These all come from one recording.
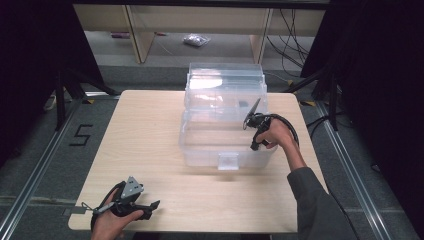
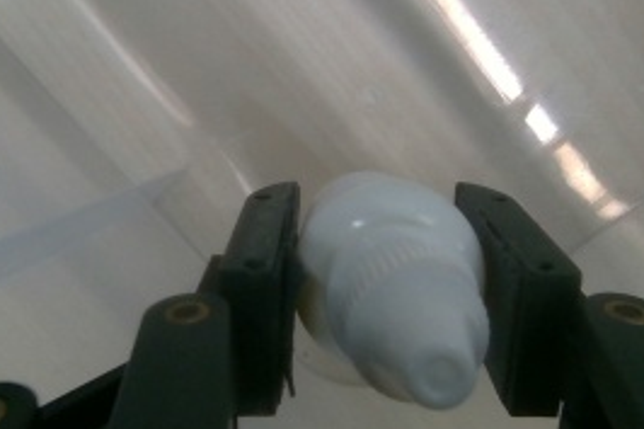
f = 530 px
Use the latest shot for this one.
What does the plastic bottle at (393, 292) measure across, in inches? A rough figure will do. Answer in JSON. {"answer_in": 1}
